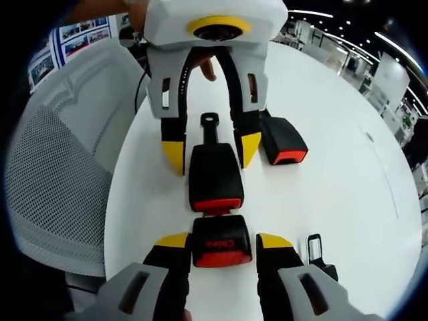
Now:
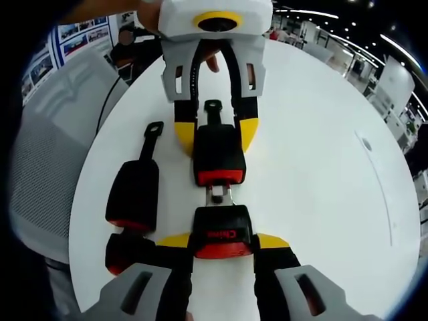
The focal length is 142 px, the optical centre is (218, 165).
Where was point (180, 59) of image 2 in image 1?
moved
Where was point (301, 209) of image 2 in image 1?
[337, 182]
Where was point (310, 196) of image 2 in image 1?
[340, 172]
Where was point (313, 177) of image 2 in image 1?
[338, 159]
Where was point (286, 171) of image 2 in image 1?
[322, 155]
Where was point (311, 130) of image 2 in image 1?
[330, 124]
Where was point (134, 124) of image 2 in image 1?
hidden
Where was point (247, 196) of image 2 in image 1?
[304, 173]
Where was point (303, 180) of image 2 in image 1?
[333, 161]
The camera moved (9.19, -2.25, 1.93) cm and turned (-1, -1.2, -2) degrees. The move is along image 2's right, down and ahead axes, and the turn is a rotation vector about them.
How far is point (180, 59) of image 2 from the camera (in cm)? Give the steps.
In image 1: it moved, so can't triangulate
Depth by eye ≈ 10.1 cm
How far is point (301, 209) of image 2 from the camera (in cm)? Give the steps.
In image 1: (337, 182)
Lens distortion: too large to triangulate
Depth by eye ≈ 14.3 cm
